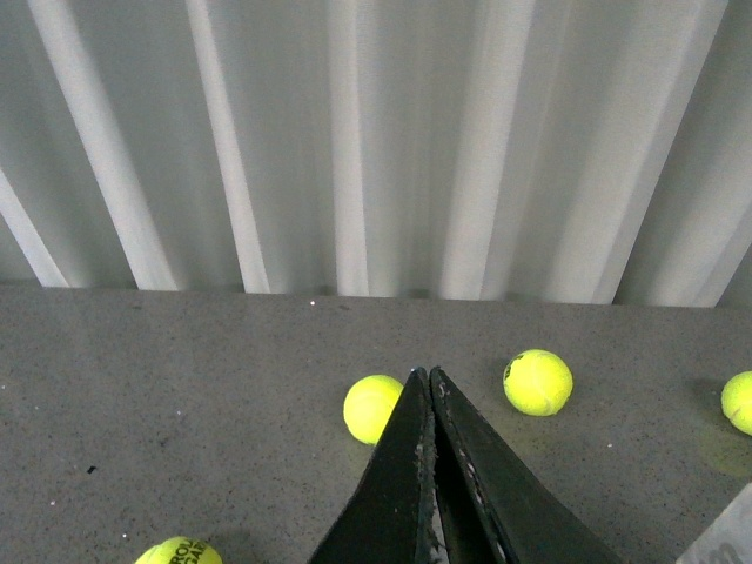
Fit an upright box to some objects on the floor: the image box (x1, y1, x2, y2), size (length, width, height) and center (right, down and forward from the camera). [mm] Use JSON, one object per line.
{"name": "yellow tennis ball", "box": [504, 349, 573, 416], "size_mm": [65, 50, 62], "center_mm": [168, 116, 491]}

